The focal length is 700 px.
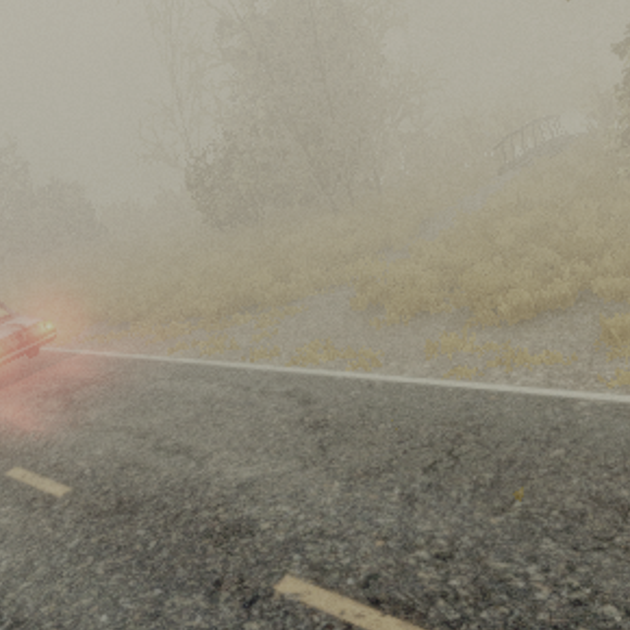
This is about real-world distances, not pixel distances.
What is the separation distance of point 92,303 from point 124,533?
12243mm

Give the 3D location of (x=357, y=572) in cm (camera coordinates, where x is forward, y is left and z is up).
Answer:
(490, -30, -189)

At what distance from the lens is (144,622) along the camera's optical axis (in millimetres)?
4882

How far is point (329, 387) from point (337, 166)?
13.8m

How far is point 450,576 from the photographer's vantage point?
465cm

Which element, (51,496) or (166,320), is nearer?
(51,496)

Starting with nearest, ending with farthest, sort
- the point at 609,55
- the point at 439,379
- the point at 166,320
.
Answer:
1. the point at 439,379
2. the point at 166,320
3. the point at 609,55

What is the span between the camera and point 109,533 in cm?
627

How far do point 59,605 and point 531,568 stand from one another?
3.70 meters

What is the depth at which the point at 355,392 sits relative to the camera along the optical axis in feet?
27.4

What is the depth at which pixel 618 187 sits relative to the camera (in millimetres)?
15027

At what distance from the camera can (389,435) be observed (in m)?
6.97

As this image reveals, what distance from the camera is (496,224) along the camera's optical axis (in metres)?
13.8

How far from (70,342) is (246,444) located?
938 centimetres

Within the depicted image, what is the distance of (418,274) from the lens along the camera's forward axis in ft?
42.8

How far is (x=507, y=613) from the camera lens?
420 cm

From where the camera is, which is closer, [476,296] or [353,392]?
[353,392]

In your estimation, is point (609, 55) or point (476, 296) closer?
point (476, 296)

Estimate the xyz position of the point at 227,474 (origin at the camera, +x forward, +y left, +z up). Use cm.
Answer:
(690, 91, -166)

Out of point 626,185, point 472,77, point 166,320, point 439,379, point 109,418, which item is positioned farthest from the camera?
point 472,77

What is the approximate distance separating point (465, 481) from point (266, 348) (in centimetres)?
565

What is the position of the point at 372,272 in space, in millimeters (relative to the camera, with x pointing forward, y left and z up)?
(13109, -1000, 686)
